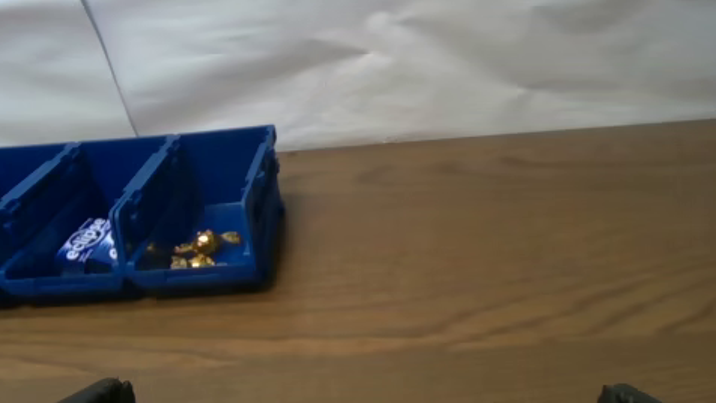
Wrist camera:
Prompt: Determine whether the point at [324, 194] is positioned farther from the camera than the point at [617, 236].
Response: Yes

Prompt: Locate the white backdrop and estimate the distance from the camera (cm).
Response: [464, 48], 56.1 centimetres

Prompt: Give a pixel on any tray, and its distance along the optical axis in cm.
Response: [245, 259], 37.0 centimetres

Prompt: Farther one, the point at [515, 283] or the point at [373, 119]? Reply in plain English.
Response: Depth comparison of the point at [515, 283] and the point at [373, 119]: the farther is the point at [373, 119].

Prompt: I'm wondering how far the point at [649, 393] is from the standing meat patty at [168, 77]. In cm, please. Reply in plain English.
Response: This photo doesn't show any standing meat patty.

